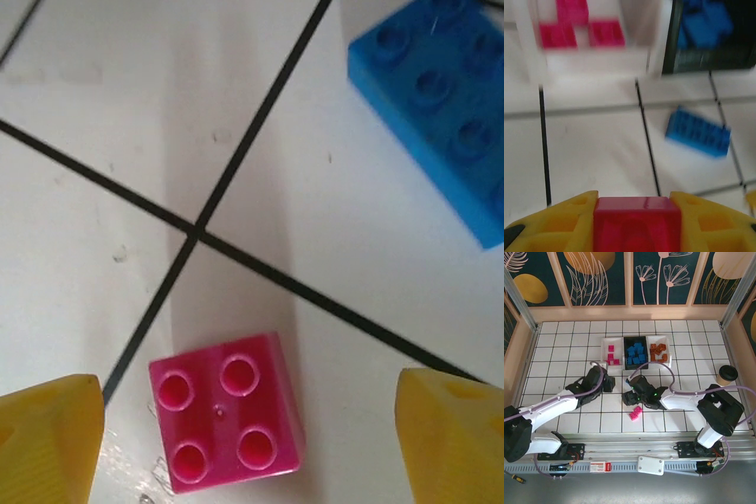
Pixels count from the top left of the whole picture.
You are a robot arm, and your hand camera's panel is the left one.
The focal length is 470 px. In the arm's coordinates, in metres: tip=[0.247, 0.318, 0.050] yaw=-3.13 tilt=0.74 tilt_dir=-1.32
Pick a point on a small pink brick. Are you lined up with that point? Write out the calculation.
Small pink brick: pixel (225, 416)
Where the gripper would land if it went straight down: (262, 389)
Error right in the picture ≈ -0.009 m
Error up in the picture ≈ -0.006 m
Picture right, in the arm's axes = (cos(yaw), sin(yaw)) = (cos(-3.13), sin(-3.13)) = (-1.000, -0.012)
Picture up, in the arm's axes = (-sin(yaw), cos(yaw)) = (0.012, -1.000)
Move = error right * picture right + error up * picture up = -0.009 * (-1.000, -0.012) + (-0.006) * (0.012, -1.000) = (0.009, 0.006) m
New position = tip + move = (0.247, 0.318) + (0.009, 0.006) = (0.256, 0.324) m
Distance to move = sqrt(0.009^2 + 0.006^2) = 0.011 m
Lined up (within 0.02 m)? 0.011 < 0.02, so yes
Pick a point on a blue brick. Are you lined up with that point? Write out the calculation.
Blue brick: pixel (479, 108)
Where the gripper would land if it went straight down: (262, 389)
Error right in the picture ≈ 0.056 m
Error up in the picture ≈ 0.064 m
Picture right, in the arm's axes = (cos(yaw), sin(yaw)) = (cos(-3.13), sin(-3.13)) = (-1.000, -0.012)
Picture up, in the arm's axes = (-sin(yaw), cos(yaw)) = (0.012, -1.000)
Move = error right * picture right + error up * picture up = 0.056 * (-1.000, -0.012) + 0.064 * (0.012, -1.000) = (-0.055, -0.065) m
New position = tip + move = (0.247, 0.318) + (-0.055, -0.065) = (0.192, 0.253) m
Distance to move = sqrt((-0.055)^2 + (-0.065)^2) = 0.085 m
Lined up (within 0.02 m)? 0.085 >= 0.02, so no
